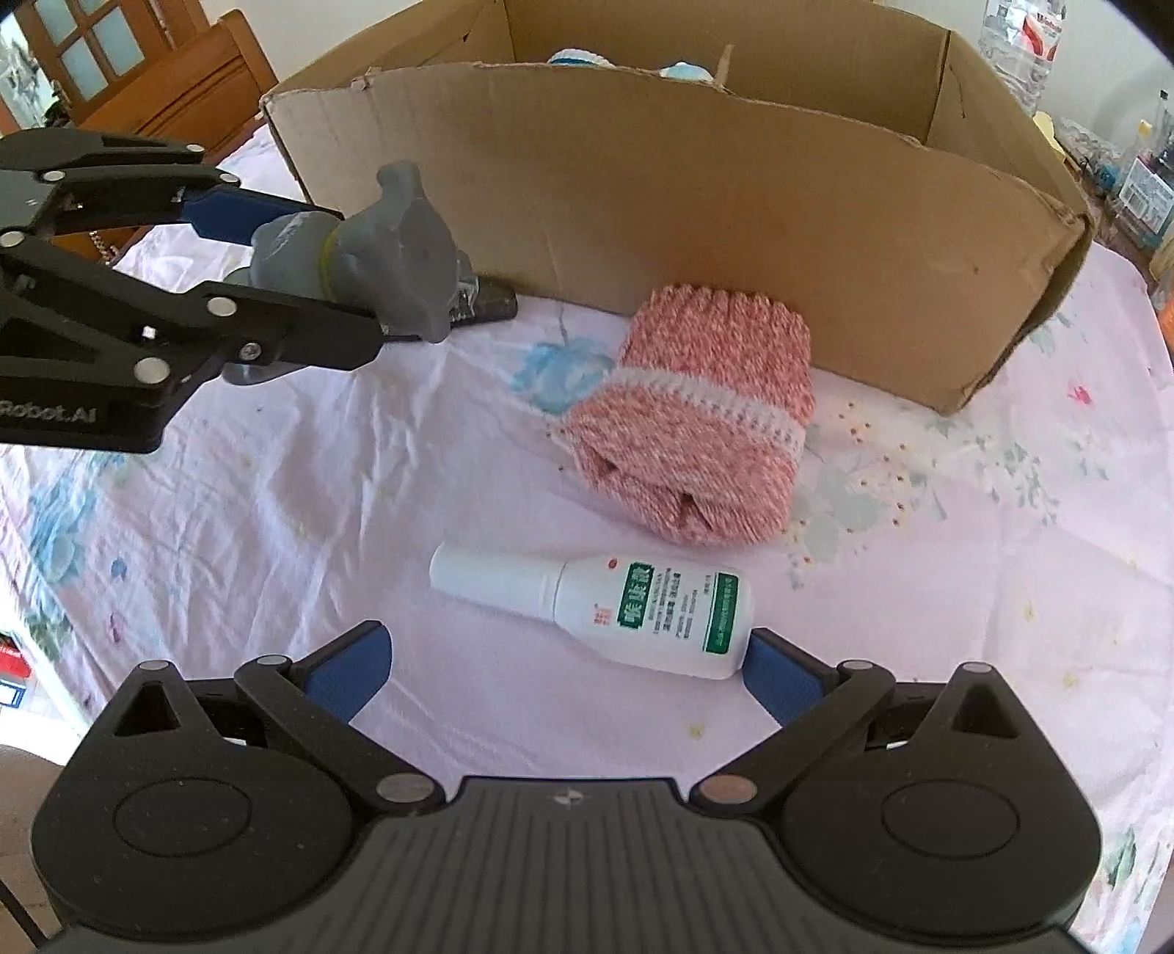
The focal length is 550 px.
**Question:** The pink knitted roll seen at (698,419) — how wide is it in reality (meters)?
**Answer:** 0.062

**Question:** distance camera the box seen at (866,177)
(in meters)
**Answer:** 0.107

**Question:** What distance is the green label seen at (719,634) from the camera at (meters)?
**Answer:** 0.136

